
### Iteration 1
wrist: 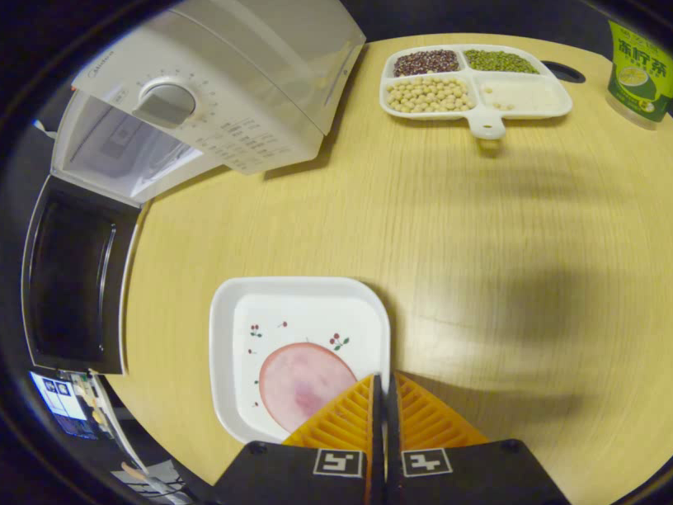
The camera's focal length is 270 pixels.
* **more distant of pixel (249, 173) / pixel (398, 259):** Pixel (249, 173).

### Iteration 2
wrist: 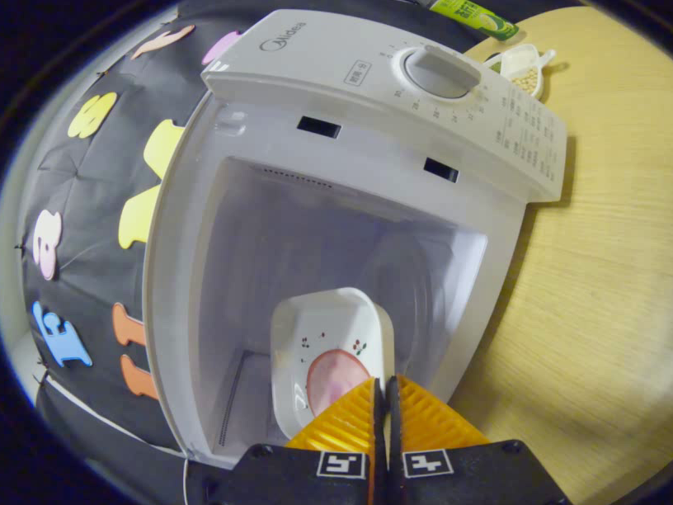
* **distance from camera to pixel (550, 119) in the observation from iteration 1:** 13.5 centimetres.
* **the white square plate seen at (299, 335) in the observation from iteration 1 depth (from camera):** 17.4 centimetres.
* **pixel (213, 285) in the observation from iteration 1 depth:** 24.1 centimetres.
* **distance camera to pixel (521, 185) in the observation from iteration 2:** 13.3 centimetres.
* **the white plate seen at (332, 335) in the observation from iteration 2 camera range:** 16.3 centimetres.
